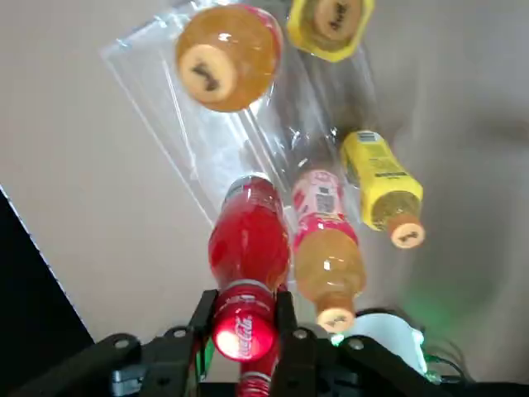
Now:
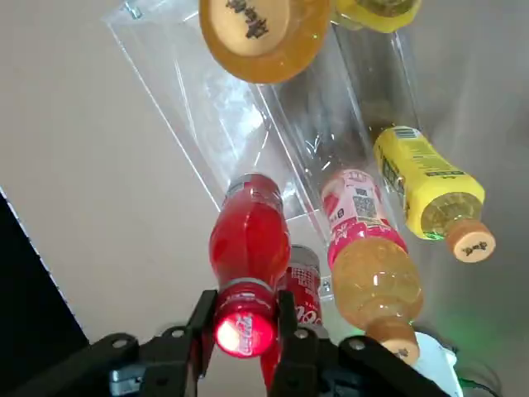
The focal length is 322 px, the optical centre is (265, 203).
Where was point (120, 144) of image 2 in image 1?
[113, 147]
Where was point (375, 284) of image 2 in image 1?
[327, 267]
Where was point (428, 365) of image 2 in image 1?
[398, 344]
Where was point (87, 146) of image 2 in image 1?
[82, 150]
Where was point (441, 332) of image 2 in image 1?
[409, 313]
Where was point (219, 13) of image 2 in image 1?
[185, 73]
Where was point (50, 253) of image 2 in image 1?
[49, 248]
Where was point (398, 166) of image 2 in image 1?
[357, 167]
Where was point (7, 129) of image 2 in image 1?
[7, 134]
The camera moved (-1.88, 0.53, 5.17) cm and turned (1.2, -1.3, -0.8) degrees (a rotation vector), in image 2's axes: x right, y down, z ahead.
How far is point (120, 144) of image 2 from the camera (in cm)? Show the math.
In image 1: (113, 147)
Lens distortion: small
With the camera's turn undone = (113, 147) rotated by (-1.2, 1.3, 0.8) degrees = (123, 152)
Shift in y = 152 - 144 = 8 px, too small to triangulate
Estimated depth ≈ 46.8 cm
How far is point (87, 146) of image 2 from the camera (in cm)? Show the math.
In image 1: (82, 150)
Lens distortion: small
With the camera's turn undone = (82, 150) rotated by (-1.2, 1.3, 0.8) degrees = (93, 155)
Shift in y = 155 - 146 = 9 px, too small to triangulate
Estimated depth ≈ 47.5 cm
